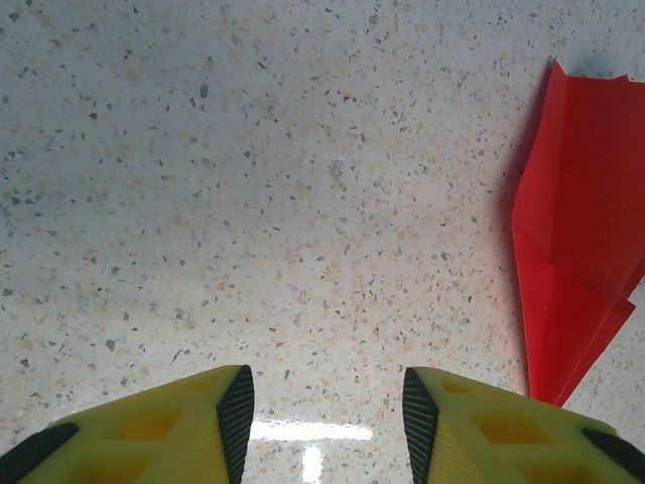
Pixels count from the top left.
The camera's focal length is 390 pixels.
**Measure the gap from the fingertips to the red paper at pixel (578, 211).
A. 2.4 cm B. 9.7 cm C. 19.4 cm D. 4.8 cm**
C

